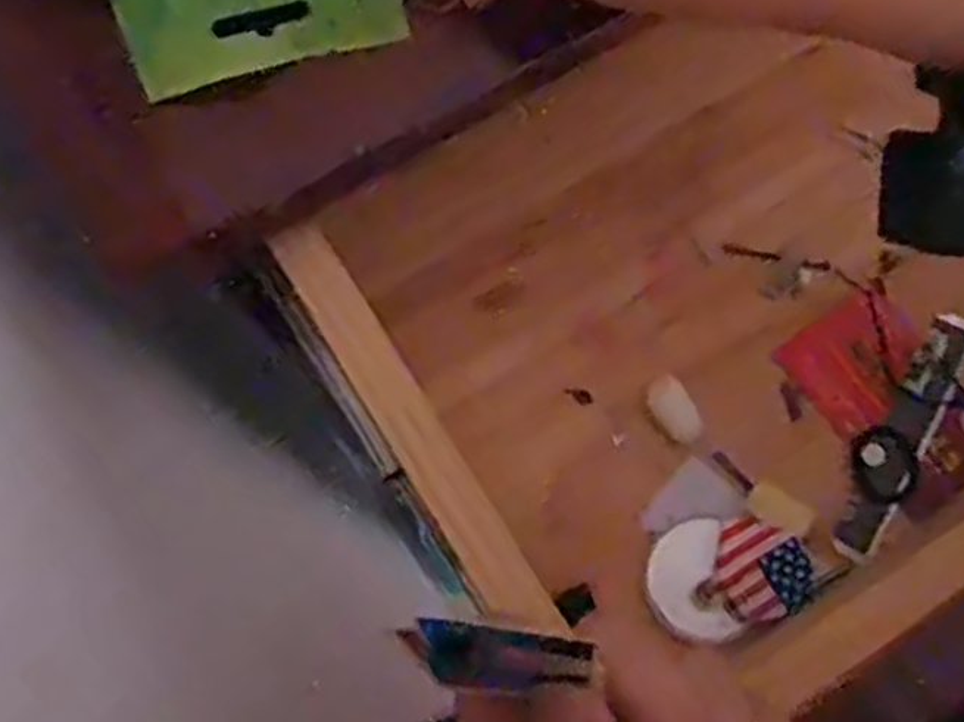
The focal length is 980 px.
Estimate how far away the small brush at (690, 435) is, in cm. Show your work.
Opposite edges: (649, 385), (804, 536)
True size across the line of sight ≈ 8.5 cm
Size in the image = √((804 - 649)² + (536 - 385)²) = 216 px
Depth = focal length × true size / size in the image = 980 × 8.5 / 216 = 38.6 cm
